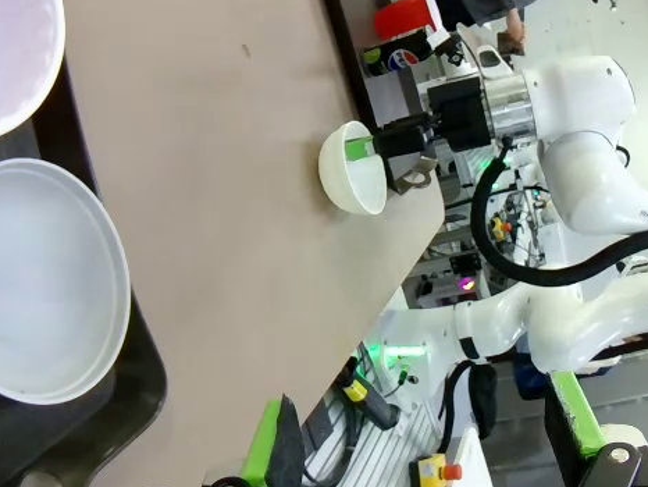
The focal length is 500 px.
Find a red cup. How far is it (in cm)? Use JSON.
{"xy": [412, 13], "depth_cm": 85.6}
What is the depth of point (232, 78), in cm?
48.6
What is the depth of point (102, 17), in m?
0.34
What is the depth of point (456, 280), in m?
3.32
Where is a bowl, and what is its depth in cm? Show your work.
Location: (356, 185)
Endpoints: (334, 133), (371, 214)
Size in pixels = √((371 - 334)² + (214 - 133)²) = 89 px
True size ≈ 10.5 cm
Distance from the camera = focal length · true size / size in pixels = 500 · 10.5 / 89 = 59.0 cm
